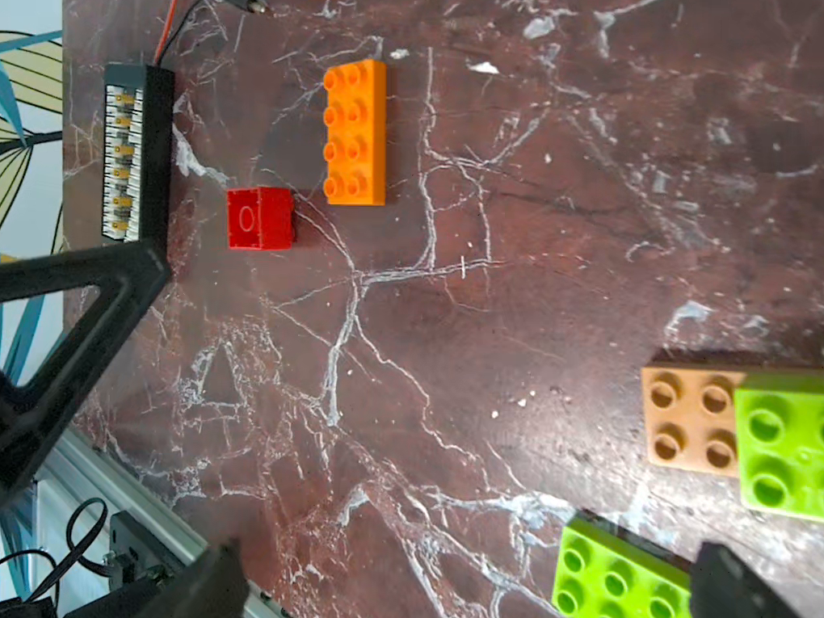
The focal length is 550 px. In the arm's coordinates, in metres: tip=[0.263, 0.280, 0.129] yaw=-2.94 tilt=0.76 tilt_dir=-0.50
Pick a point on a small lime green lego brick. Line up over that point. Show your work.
Small lime green lego brick: pixel (618, 590)
Going straight down, the gripper lands at: (656, 420)
Gap right in the picture ≈ -0.013 m
Gap up in the picture ≈ -0.060 m
Picture right, in the arm's axes = (cos(yaw), sin(yaw)) = (cos(-2.94), sin(-2.94)) = (-0.980, -0.200)
Picture up, in the arm's axes = (-sin(yaw), cos(yaw)) = (0.200, -0.980)
Move = gap right · picture right + gap up · picture up = -0.013 · (-0.980, -0.200) + (-0.060) · (0.200, -0.980) = (0.001, 0.061) m
Goal = tip + move = (0.263, 0.280) + (0.001, 0.061) = (0.264, 0.341) m
Distance to move = √(0.001² + 0.061²) = 0.061 m
Lined up before the move (within 0.02 m)? 0.061 ≥ 0.02, so no
